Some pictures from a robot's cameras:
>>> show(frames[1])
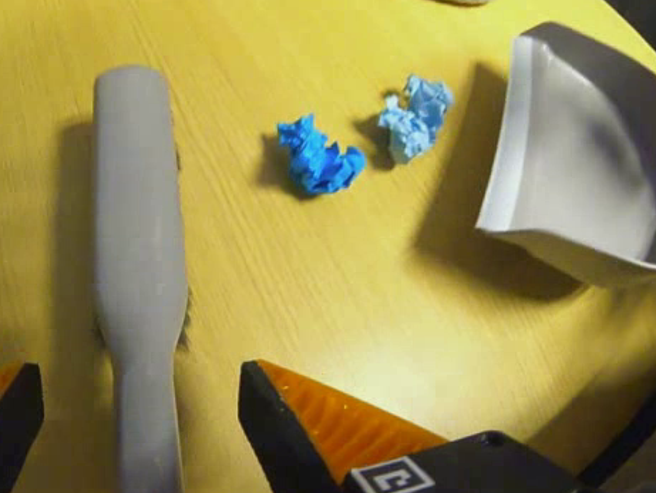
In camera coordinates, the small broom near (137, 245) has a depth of 0.14 m.
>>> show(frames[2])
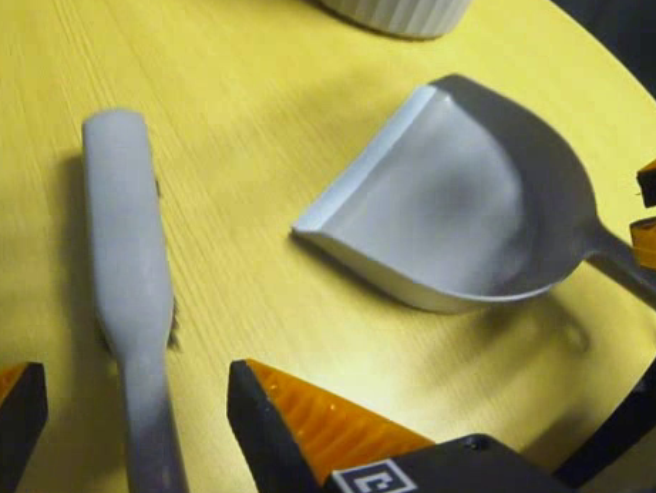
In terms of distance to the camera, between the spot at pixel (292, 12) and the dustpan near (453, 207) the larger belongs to the spot at pixel (292, 12).
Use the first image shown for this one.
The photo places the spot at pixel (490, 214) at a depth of 0.25 m.
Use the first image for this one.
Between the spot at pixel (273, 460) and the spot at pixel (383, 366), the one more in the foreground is the spot at pixel (273, 460).
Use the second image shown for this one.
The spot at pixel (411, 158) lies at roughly 0.32 m from the camera.
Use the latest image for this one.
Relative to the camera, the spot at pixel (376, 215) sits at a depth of 0.29 m.
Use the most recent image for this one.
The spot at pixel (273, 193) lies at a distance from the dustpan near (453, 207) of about 0.13 m.
